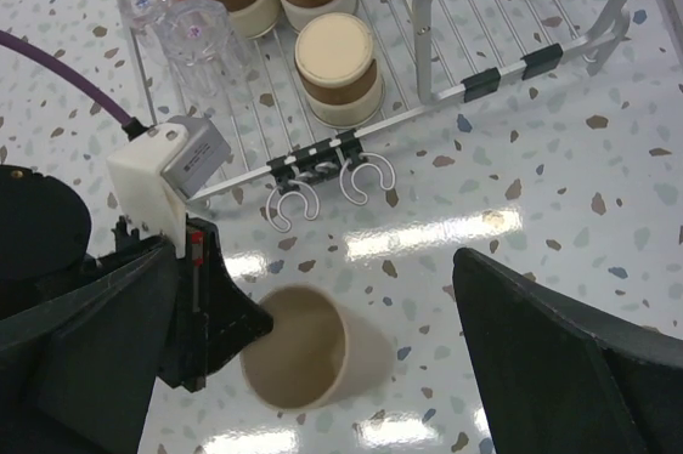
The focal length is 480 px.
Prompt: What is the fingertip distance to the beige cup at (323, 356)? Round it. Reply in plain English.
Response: The fingertips are 29 centimeters from the beige cup at (323, 356).

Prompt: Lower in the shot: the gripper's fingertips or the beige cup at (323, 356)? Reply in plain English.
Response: The beige cup at (323, 356) is lower in the shot.

